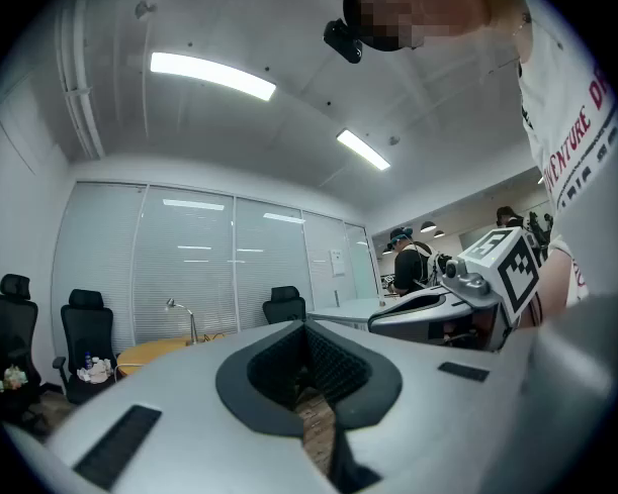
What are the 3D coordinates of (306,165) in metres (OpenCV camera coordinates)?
(-0.031, -1.671, 2.892)

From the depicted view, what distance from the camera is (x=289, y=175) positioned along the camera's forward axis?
8.443 ft

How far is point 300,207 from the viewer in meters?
2.479

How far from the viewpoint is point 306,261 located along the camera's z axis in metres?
2.257

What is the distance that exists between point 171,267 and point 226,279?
0.587 metres

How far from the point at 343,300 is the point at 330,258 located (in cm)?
76.5

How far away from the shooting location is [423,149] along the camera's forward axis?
7.942 ft

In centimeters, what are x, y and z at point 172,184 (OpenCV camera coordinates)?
(-158.7, -74.6, 133.6)

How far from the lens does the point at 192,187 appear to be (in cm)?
148.8

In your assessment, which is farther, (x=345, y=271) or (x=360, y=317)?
(x=345, y=271)

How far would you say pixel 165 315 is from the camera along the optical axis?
1.036 m

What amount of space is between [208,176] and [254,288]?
61.99 inches

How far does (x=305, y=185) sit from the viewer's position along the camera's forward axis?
9.030 ft

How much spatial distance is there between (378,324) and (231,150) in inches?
107.95

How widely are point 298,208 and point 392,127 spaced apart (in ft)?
7.462

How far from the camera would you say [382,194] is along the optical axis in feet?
11.563

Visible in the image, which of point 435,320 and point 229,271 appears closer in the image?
point 435,320

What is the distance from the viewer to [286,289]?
168.5 cm

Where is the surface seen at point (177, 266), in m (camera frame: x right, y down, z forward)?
(-1.324, 0.193, 1.236)

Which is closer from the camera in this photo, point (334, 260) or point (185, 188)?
point (185, 188)

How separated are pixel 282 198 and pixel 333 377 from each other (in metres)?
2.450

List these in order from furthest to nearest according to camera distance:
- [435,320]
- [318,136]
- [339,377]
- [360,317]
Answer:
[318,136] > [360,317] > [435,320] > [339,377]

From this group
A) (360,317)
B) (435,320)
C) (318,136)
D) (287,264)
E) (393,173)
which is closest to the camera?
(435,320)
